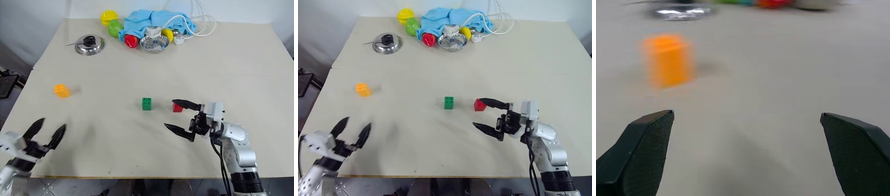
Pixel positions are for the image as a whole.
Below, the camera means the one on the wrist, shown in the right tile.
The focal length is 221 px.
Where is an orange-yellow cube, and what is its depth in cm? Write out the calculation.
Location: (669, 61)
Endpoints: (663, 35), (675, 85)
Apparent span = sqrt((675 - 663)^2 + (85 - 35)^2) = 51 px
True span ≈ 5.3 cm
Depth = focal length * true span / apparent span = 221 * 5.3 / 51 = 23.0 cm
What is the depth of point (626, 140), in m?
0.068
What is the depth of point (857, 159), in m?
0.075
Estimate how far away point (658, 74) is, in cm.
21.7
